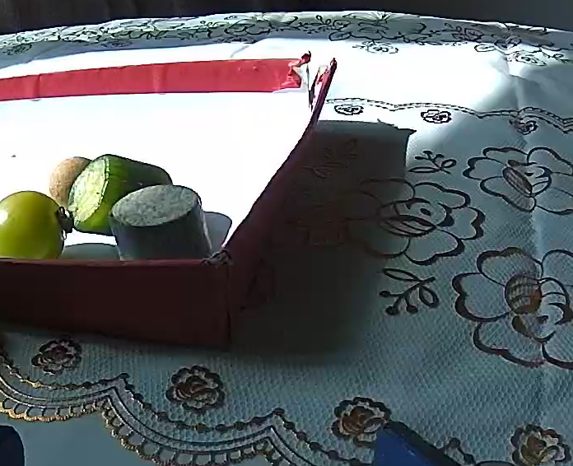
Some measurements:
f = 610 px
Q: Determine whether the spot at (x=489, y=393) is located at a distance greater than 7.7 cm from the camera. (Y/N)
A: Y.
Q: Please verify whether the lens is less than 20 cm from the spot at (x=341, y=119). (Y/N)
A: N.
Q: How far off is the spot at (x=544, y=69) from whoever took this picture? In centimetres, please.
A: 42.4 cm.
